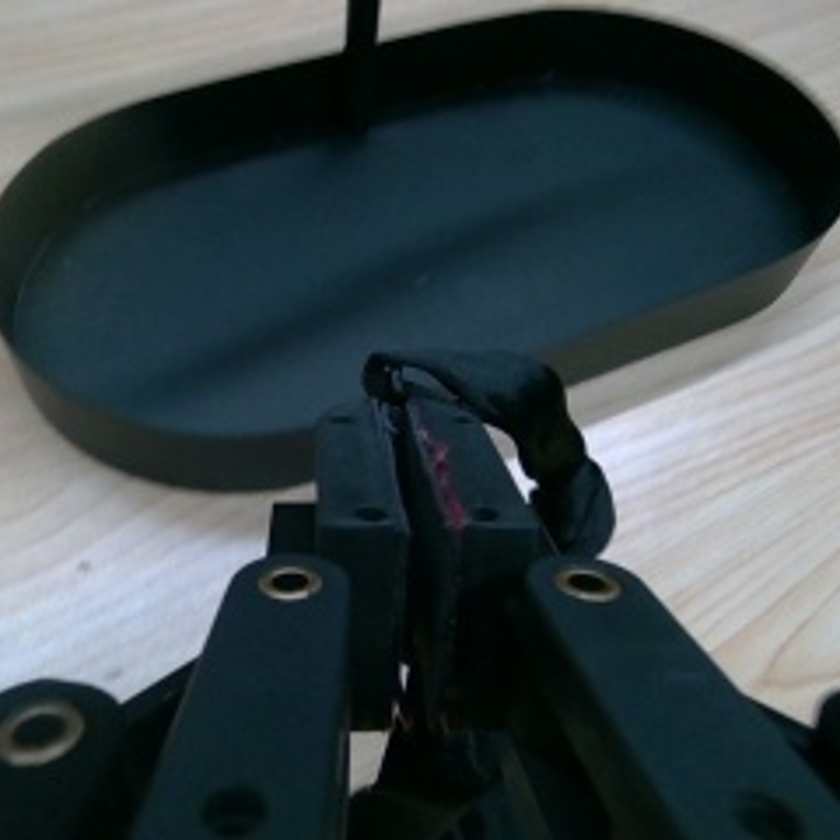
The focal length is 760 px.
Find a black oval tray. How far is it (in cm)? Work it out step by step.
Position in the image: (547, 183)
Endpoints: (19, 358), (803, 97)
Apparent size = √((803 − 19)² + (358 − 97)²) = 826 px
Physical size ≈ 29.6 cm
Distance from the camera = focal length × physical size ÷ apparent size = 760 × 29.6 ÷ 826 = 27.2 cm
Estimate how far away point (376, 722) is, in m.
0.082
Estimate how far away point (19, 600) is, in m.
0.193
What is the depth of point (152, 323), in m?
0.247
